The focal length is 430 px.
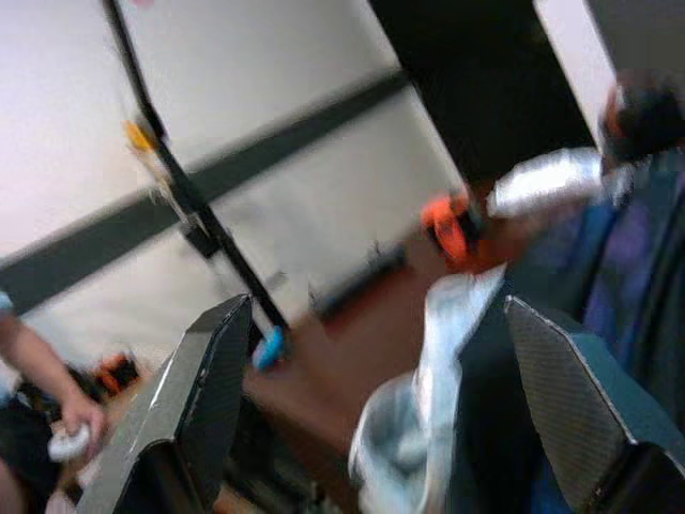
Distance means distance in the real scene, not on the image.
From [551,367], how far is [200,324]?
76 mm

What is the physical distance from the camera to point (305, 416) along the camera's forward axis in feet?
1.527

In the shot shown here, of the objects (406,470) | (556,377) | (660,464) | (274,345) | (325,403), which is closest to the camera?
(660,464)

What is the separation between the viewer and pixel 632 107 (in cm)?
51.8

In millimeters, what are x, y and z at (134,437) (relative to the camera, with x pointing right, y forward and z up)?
(-33, 68, -29)

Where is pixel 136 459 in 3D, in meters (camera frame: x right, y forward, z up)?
(-0.031, 0.064, -0.031)

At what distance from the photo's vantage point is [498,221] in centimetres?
66.2

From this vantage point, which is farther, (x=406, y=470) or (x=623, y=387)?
(x=406, y=470)

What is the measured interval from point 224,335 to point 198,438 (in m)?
0.022

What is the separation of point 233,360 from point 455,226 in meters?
0.555

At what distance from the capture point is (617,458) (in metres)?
0.070

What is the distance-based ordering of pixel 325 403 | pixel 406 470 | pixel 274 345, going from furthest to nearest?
pixel 274 345 > pixel 325 403 > pixel 406 470

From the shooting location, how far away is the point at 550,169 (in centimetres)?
65.6

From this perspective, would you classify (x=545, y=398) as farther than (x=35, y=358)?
No

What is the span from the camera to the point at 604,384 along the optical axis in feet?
0.251

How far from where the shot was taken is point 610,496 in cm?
7.3

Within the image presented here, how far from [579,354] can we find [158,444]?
76mm

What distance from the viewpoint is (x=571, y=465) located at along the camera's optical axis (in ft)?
0.272

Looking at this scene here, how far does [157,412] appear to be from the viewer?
7.2cm

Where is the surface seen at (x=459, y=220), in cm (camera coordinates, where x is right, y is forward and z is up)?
(16.2, 61.3, 4.3)

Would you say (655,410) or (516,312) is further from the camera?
(516,312)

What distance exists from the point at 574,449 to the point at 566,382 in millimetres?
12
